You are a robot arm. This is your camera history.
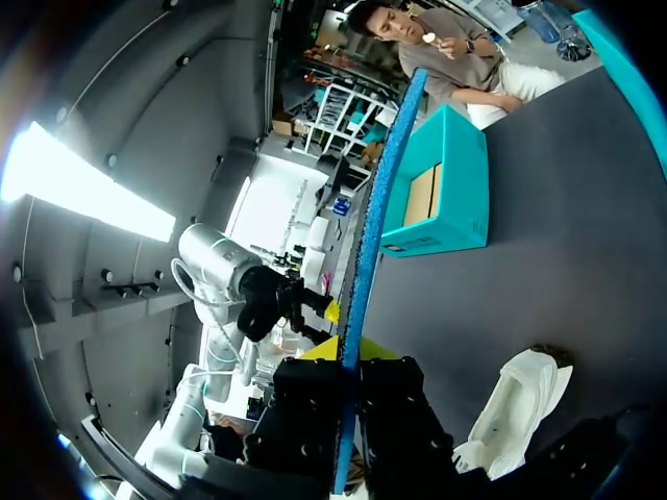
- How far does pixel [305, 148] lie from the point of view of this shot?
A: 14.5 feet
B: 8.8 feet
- A
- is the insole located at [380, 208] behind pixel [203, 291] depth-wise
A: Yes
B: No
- B
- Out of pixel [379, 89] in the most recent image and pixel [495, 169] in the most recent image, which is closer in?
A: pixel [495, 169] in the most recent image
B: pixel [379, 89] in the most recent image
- A
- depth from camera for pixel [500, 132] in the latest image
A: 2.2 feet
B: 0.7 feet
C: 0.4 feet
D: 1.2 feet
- D
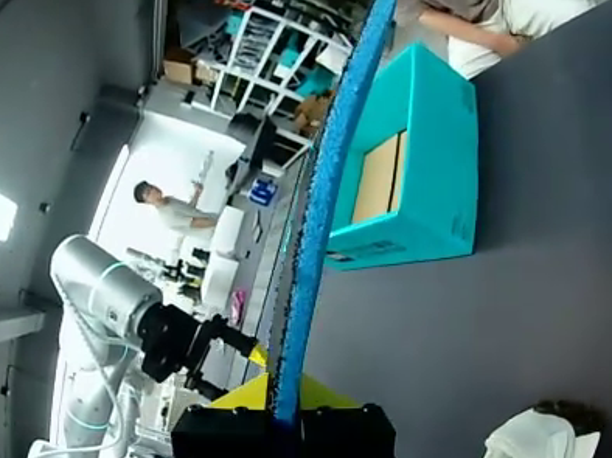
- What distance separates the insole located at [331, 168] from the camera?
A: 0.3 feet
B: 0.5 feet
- A
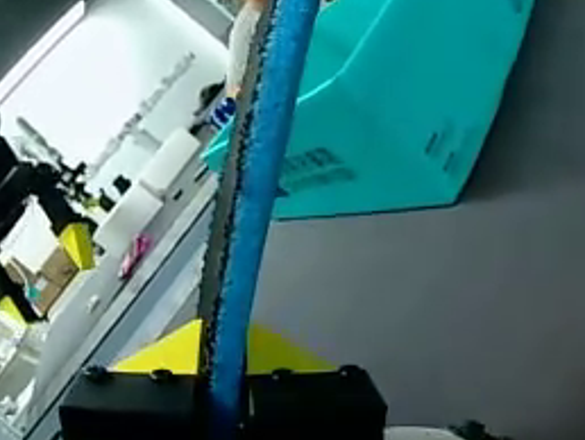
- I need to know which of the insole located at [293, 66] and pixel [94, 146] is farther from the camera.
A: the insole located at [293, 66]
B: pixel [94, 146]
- B
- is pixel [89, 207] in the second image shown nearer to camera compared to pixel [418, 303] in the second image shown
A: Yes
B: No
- B
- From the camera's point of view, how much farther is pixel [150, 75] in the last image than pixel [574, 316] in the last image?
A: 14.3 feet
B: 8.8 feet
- A
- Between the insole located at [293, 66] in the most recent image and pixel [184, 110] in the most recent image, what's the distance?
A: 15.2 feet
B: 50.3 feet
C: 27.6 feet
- A
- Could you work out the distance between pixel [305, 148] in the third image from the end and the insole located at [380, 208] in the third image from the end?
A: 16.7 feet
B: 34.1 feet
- A
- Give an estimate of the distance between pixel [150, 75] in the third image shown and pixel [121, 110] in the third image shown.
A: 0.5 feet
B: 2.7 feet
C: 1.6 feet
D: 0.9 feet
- C
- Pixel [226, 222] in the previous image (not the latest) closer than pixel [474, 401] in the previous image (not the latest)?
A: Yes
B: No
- B
